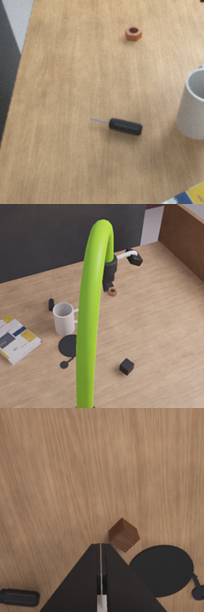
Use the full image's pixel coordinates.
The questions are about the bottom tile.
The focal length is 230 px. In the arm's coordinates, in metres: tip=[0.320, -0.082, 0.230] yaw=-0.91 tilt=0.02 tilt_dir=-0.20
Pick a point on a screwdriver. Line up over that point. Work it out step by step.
Screwdriver: pixel (15, 597)
Going straight down, the gripper lands at: (97, 474)
Offset right in the image ~ -0.115 m
Offset up in the image ~ -0.165 m
Image right, in the arm's axes = (cos(yaw), sin(yaw)) = (cos(-0.91), sin(-0.91)) = (0.614, -0.790)
Image up, in the arm's axes = (-sin(yaw), cos(yaw)) = (0.790, 0.614)
Move = offset right * image right + offset up * image up = -0.115 * (0.614, -0.790) + (-0.165) * (0.790, 0.614) = (-0.201, -0.010) m
New position = tip + move = (0.320, -0.082) + (-0.201, -0.010) = (0.119, -0.092) m
Distance to move = sqrt((-0.201)**2 + (-0.010)**2) = 0.201 m
Lined up already (within 0.02 m)? 0.201 >= 0.02, so no
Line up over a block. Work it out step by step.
Block: pixel (123, 535)
Going straight down, the gripper lands at: (97, 474)
Offset right in the image ~ 0.028 m
Offset up in the image ~ -0.063 m
Image right, in the arm's axes = (cos(yaw), sin(yaw)) = (cos(-0.91), sin(-0.91)) = (0.614, -0.790)
Image up, in the arm's axes = (-sin(yaw), cos(yaw)) = (0.790, 0.614)
Move = offset right * image right + offset up * image up = 0.028 * (0.614, -0.790) + (-0.063) * (0.790, 0.614) = (-0.033, -0.061) m
New position = tip + move = (0.320, -0.082) + (-0.033, -0.061) = (0.287, -0.143) m
Distance to move = sqrt((-0.033)**2 + (-0.061)**2) = 0.069 m
Lined up already (within 0.02 m)? 0.069 >= 0.02, so no
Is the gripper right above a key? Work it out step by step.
Key: pixel (199, 590)
Going straight down, the gripper lands at: (97, 474)
Offset right in the image ~ 0.145 m
Offset up in the image ~ -0.177 m
Image right, in the arm's axes = (cos(yaw), sin(yaw)) = (cos(-0.91), sin(-0.91)) = (0.614, -0.790)
Image up, in the arm's axes = (-sin(yaw), cos(yaw)) = (0.790, 0.614)
Move = offset right * image right + offset up * image up = 0.145 * (0.614, -0.790) + (-0.177) * (0.790, 0.614) = (-0.051, -0.223) m
New position = tip + move = (0.320, -0.082) + (-0.051, -0.223) = (0.269, -0.305) m
Distance to move = sqrt((-0.051)**2 + (-0.223)**2) = 0.229 m
Lined up (within 0.02 m)? 0.229 >= 0.02, so no
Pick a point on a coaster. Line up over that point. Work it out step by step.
Coaster: pixel (163, 569)
Going straight down, the gripper lands at: (97, 474)
Offset right in the image ~ 0.087 m
Offset up in the image ~ -0.136 m
Image right, in the arm's axes = (cos(yaw), sin(yaw)) = (cos(-0.91), sin(-0.91)) = (0.614, -0.790)
Image up, in the arm's axes = (-sin(yaw), cos(yaw)) = (0.790, 0.614)
Move = offset right * image right + offset up * image up = 0.087 * (0.614, -0.790) + (-0.136) * (0.790, 0.614) = (-0.054, -0.152) m
New position = tip + move = (0.320, -0.082) + (-0.054, -0.152) = (0.266, -0.234) m
Distance to move = sqrt((-0.054)**2 + (-0.152)**2) = 0.161 m
Lined up already (within 0.02 m)? 0.161 >= 0.02, so no
